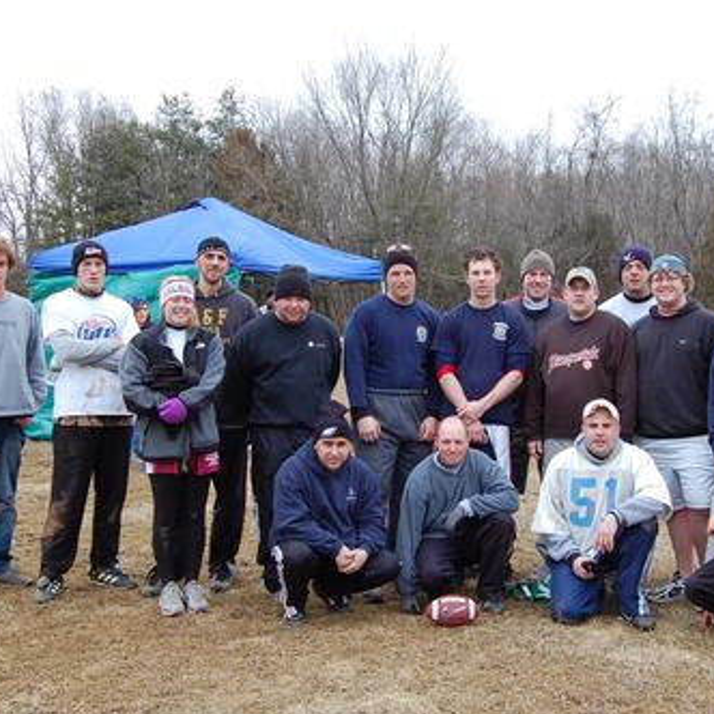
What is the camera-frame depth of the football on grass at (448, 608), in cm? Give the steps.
Edges: (423, 611), (478, 611)
Physical size across the view ≈ 26.2 cm
Size in the image = 478 - 423 = 55 px
Focal length ≈ 980 px
Depth = focal length * physical size / size in the image = 980 * 26.2 / 55 = 466.8 cm
